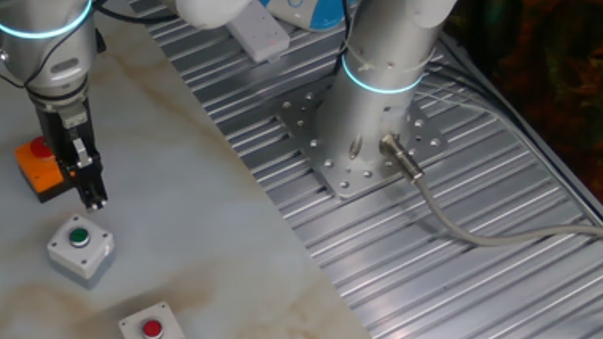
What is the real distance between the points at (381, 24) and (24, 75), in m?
0.507
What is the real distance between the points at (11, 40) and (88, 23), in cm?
7.7
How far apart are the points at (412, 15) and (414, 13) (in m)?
0.004
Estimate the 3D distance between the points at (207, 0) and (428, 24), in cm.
47.0
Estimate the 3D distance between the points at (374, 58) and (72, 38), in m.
0.500
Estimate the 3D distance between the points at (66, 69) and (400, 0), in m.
0.463
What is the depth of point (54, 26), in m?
0.675
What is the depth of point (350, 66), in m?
1.077
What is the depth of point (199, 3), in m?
0.623
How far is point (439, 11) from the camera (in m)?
0.959
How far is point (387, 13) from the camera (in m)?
0.966
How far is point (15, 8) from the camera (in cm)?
65.0
